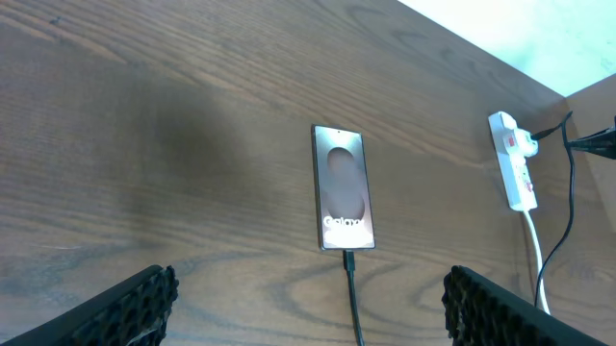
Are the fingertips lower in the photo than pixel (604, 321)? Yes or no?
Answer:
no
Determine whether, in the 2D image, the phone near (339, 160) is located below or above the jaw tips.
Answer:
above
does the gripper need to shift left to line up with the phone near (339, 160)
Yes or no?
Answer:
no
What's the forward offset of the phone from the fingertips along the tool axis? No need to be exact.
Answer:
approximately 31 centimeters
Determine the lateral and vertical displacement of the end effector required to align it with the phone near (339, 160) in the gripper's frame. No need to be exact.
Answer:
right 4 centimeters, then down 9 centimeters
